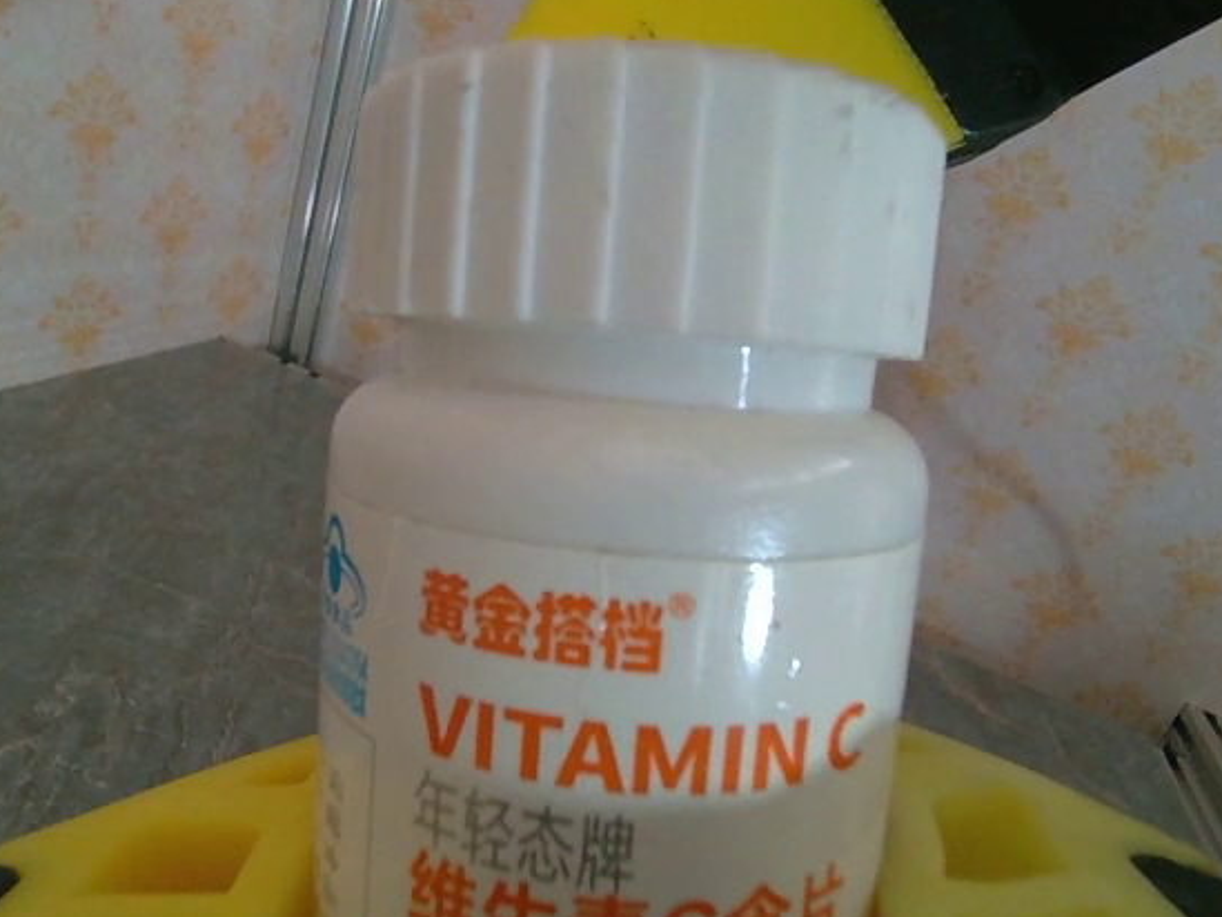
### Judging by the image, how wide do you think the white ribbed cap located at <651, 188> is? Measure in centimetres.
1.5 cm.

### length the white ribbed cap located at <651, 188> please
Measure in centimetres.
3.7 cm.

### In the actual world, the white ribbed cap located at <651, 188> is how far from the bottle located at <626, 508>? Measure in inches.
0.7 in.

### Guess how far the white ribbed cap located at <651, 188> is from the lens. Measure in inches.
1.8 in.

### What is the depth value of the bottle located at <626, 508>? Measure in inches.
1.8 in.

